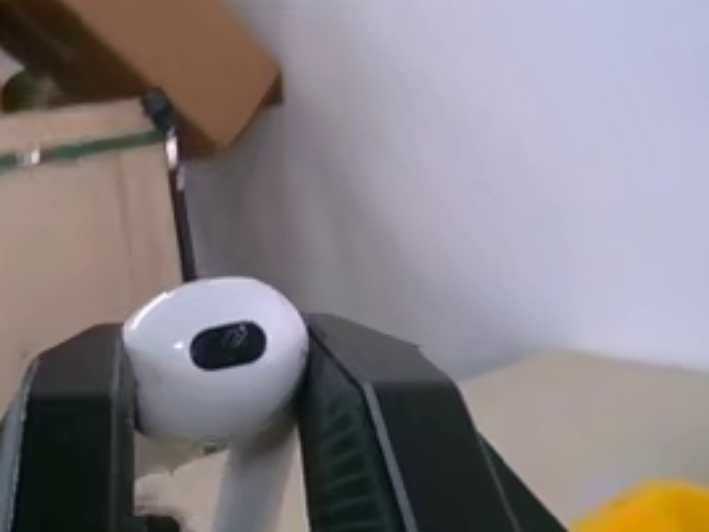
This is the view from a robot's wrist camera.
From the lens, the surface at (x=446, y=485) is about seventy-one millimetres away.
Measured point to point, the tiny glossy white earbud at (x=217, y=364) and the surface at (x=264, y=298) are eight millimetres apart.
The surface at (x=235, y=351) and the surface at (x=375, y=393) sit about twenty-one millimetres from each other.
